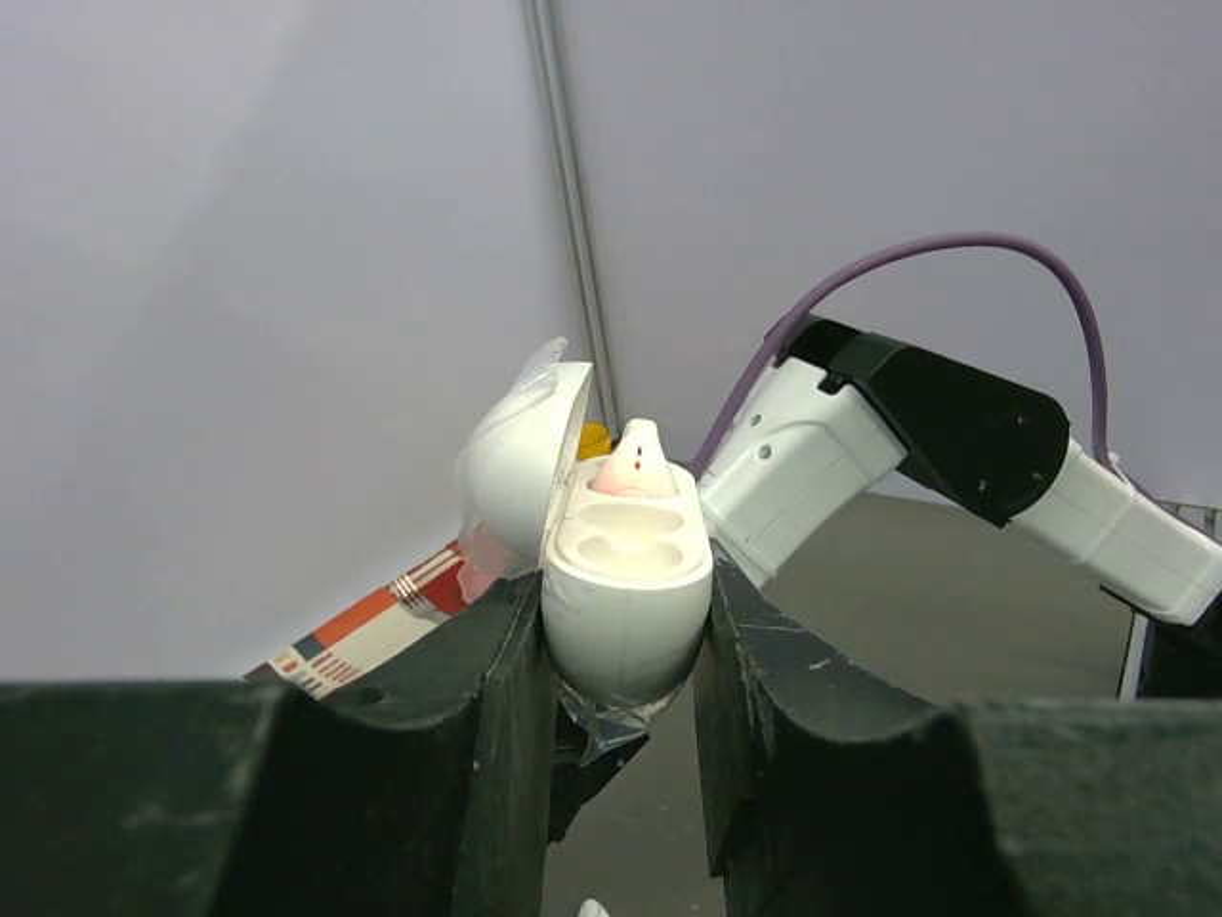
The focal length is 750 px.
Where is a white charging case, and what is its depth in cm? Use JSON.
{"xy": [625, 562], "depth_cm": 10.7}
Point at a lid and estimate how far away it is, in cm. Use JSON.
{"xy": [520, 453], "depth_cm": 11.6}
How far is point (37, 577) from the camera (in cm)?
62.6
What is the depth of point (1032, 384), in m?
0.80
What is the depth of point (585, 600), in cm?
10.3
